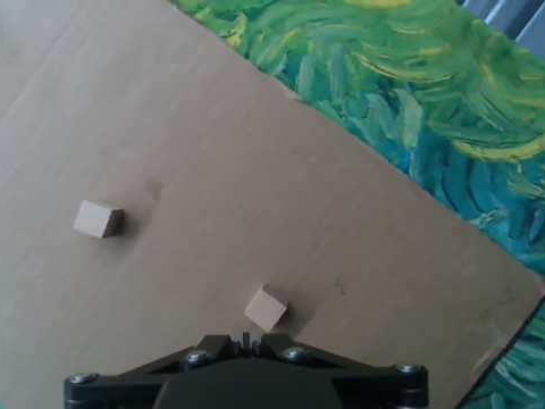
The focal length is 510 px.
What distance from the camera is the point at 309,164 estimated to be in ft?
1.09

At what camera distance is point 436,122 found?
33.2 cm

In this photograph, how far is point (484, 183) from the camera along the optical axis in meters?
0.33

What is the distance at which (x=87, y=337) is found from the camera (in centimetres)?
34.3

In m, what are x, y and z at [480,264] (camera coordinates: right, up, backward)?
(0.131, -0.037, -0.329)

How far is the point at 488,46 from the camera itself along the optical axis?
1.079 feet

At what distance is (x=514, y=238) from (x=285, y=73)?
0.18m

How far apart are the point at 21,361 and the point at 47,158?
0.458ft

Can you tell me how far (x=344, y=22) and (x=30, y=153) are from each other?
0.742 ft

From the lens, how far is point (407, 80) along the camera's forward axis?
13.08 inches

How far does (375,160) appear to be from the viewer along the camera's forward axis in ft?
1.08

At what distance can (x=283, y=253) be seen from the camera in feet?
1.09

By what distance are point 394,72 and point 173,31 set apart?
147 millimetres

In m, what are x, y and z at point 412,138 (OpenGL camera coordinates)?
(0.090, 0.043, -0.333)

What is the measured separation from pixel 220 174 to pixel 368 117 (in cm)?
10.3

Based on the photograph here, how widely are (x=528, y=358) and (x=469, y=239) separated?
0.08m

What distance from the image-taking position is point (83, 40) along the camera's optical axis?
0.34 m

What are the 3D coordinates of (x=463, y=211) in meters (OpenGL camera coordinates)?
(0.122, -0.005, -0.333)
